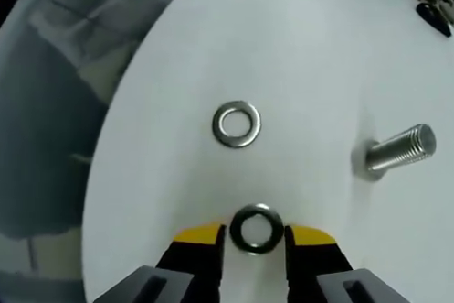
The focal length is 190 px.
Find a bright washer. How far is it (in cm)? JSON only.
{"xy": [220, 123], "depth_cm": 14.0}
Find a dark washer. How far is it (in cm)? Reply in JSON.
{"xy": [256, 211], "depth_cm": 12.4}
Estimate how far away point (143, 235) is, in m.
0.12
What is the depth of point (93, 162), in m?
0.14
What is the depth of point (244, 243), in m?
0.12
